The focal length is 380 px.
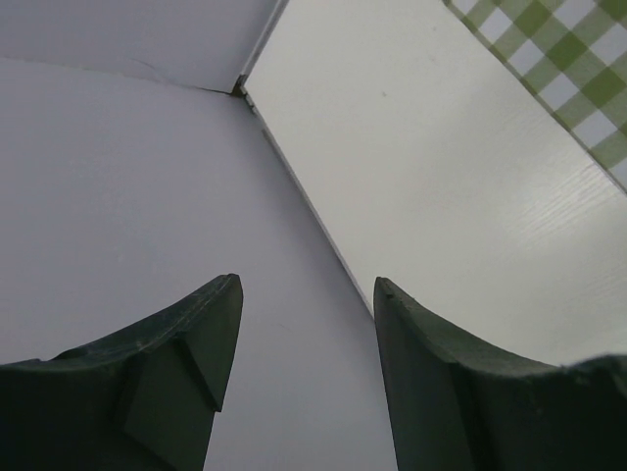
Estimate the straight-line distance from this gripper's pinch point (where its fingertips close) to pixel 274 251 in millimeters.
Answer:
415

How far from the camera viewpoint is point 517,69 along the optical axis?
1.235 feet

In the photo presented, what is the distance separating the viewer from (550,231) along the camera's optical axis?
0.372 meters

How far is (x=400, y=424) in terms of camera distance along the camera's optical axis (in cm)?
9.7

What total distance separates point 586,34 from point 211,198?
1.513 ft

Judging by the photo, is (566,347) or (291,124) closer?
(566,347)

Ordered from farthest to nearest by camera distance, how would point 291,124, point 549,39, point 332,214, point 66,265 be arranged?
point 291,124 → point 332,214 → point 66,265 → point 549,39

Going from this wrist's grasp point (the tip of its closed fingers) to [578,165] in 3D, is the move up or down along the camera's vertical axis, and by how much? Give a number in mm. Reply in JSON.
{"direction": "up", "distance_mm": 84}

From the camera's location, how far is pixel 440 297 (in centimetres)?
46.4

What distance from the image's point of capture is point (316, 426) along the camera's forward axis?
440mm

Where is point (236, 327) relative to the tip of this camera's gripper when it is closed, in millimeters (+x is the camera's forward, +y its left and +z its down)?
(-8, 25, 16)

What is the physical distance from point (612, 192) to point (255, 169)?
485 millimetres

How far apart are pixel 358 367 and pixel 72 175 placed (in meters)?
0.430

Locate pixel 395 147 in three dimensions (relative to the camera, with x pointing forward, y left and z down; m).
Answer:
(0.486, -0.098, -0.116)

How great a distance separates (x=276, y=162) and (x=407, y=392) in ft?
2.077

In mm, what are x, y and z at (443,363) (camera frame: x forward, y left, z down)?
(66, -22, 22)

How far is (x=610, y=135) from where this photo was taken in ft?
1.087

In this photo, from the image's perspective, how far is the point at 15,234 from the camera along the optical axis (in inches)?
14.55

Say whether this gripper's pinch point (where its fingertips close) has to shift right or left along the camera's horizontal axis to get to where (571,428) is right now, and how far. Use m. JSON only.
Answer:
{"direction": "right", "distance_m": 0.029}

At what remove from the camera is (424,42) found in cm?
44.1

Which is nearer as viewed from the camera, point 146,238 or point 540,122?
point 540,122

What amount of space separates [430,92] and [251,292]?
1.072 feet

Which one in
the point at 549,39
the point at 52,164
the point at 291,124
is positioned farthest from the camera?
the point at 291,124

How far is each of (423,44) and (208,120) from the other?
37.1cm

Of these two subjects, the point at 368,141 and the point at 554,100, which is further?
the point at 368,141

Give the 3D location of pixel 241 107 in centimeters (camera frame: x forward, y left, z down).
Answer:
(72.7, 14.5, -25.0)

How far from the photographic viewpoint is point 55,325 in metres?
0.345
